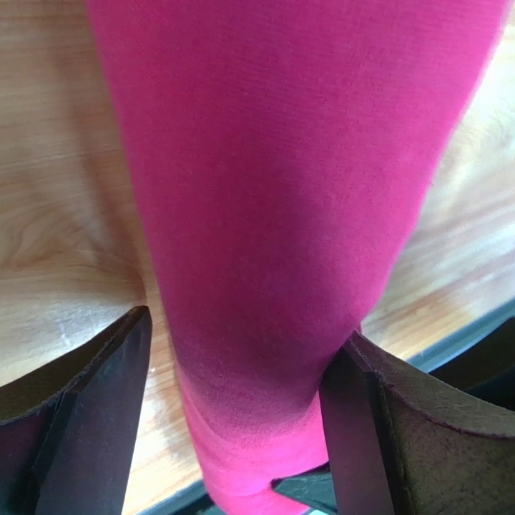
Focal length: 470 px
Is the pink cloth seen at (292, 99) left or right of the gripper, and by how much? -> Estimate: 0.012 m right.
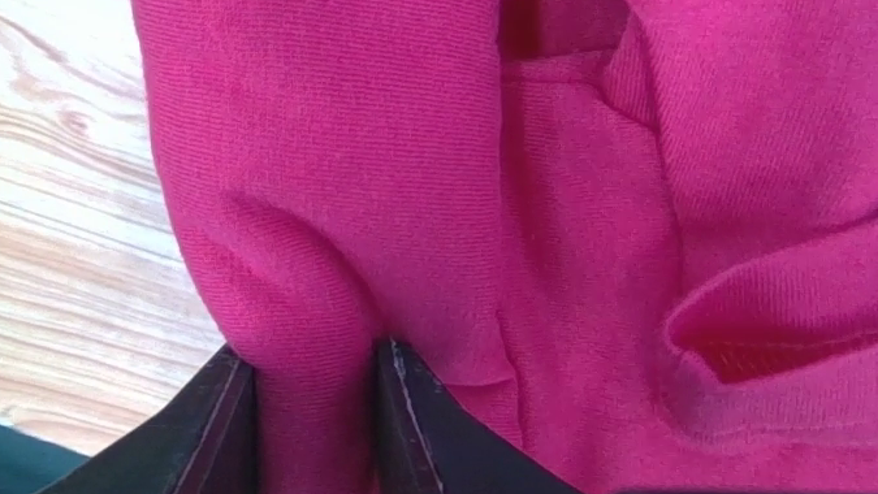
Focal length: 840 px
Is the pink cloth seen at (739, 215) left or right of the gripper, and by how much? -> Estimate: 0.067 m right.
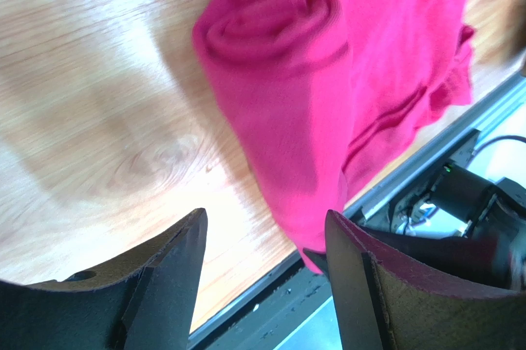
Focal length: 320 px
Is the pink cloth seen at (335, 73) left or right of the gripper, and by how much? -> Estimate: 0.033 m right.
